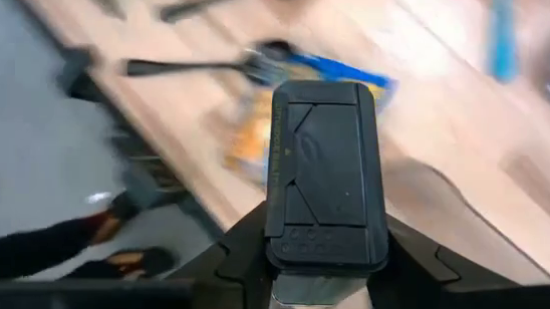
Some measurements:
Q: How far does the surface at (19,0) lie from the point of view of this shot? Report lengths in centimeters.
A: About 40.5 cm from the camera.
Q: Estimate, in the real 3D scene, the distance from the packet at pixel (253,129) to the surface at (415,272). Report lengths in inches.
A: Approximately 9.1 in.
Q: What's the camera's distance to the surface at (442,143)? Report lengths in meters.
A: Maybe 0.289 m.
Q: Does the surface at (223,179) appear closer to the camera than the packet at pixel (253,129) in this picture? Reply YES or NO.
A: NO
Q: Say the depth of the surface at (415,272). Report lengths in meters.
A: Looks like 0.064 m.
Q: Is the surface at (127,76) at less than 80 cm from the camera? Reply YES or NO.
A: YES
